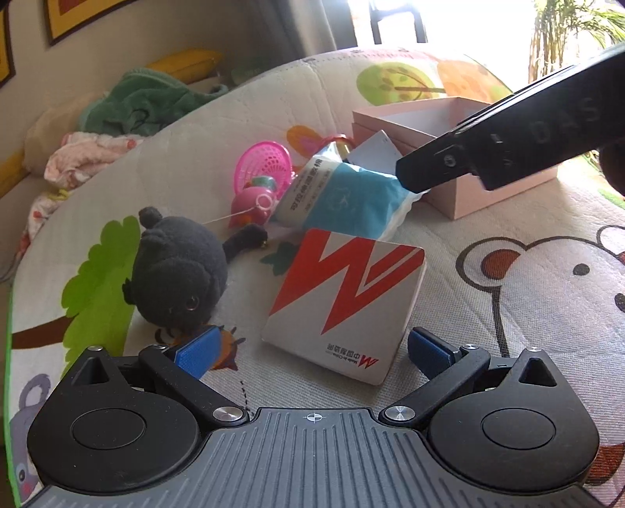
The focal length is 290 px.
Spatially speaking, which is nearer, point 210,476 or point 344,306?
point 210,476

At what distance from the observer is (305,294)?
0.574ft

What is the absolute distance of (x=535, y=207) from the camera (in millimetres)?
225

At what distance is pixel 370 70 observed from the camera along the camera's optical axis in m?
0.425

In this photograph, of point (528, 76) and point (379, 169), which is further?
point (528, 76)

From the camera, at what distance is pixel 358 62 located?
43.3 centimetres

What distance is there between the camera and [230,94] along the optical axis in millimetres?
404

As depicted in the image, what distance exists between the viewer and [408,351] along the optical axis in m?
0.150

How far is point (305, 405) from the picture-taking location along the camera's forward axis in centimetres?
13.7

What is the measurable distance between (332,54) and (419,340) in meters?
0.561

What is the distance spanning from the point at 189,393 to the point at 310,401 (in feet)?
0.286

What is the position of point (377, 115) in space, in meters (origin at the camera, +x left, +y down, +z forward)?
(-0.086, -0.191, 0.354)

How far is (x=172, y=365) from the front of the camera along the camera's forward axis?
0.260 ft

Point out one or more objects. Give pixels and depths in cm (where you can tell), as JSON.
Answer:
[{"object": "black plush toy", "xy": [178, 274], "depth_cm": 16.1}, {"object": "cartoon play mat", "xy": [508, 281], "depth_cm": 16.8}, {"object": "net", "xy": [262, 172]}, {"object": "blue tissue pack", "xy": [344, 195], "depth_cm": 20.5}]

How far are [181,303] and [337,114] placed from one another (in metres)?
0.357

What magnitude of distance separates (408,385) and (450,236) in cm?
13.5

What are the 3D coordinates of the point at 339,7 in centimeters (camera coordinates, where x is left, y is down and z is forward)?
(-9.4, -91.4, 77.2)

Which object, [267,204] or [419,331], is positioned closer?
[419,331]
